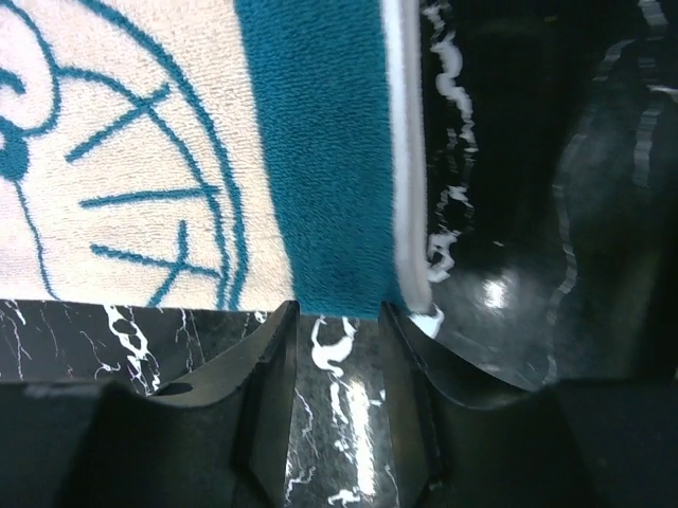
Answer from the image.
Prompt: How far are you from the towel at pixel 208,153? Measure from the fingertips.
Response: 7 centimetres

